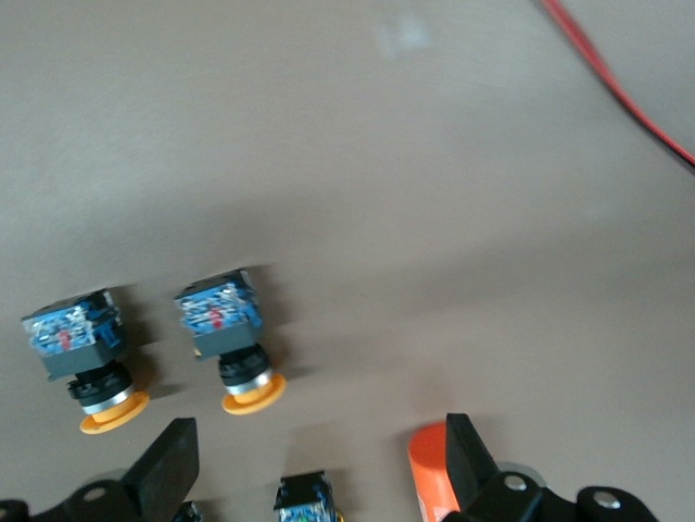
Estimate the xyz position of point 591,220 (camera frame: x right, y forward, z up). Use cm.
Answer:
(14.0, 24.3, 2.7)

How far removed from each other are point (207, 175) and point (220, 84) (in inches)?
1.91

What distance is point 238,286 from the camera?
0.231m

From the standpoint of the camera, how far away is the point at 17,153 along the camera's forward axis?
0.229 metres

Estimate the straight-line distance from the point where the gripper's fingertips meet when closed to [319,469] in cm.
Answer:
15.4

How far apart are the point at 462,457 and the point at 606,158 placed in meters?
0.193

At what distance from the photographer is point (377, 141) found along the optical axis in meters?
0.230

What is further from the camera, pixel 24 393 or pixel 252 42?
pixel 24 393

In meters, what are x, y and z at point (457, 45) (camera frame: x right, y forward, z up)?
(0.055, 0.216, 0.114)

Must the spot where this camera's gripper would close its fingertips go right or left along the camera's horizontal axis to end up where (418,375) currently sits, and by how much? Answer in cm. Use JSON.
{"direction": "right", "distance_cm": 5.4}

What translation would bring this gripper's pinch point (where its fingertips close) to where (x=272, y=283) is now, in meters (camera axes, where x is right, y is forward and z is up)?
(-0.037, 0.090, 0.052)

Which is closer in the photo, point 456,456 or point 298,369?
point 456,456

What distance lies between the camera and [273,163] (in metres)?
0.233

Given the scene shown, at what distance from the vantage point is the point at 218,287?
226 mm

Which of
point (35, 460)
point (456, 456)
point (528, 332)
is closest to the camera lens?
point (456, 456)

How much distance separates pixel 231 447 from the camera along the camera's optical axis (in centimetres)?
28.9

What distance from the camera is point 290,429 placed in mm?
285

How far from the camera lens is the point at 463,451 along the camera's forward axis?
0.125m

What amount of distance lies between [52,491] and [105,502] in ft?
0.892

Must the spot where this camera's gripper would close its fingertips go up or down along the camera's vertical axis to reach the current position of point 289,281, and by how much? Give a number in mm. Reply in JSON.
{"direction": "up", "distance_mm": 53}

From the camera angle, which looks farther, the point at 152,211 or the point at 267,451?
the point at 267,451

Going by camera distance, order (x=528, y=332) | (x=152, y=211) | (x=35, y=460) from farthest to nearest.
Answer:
(x=35, y=460) > (x=528, y=332) > (x=152, y=211)

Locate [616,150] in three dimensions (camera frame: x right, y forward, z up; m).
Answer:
(0.148, 0.232, 0.064)

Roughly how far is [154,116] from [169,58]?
1.22 inches

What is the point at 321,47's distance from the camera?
0.706 ft

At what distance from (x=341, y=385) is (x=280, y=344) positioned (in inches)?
1.91

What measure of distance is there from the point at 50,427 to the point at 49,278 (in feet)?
0.356
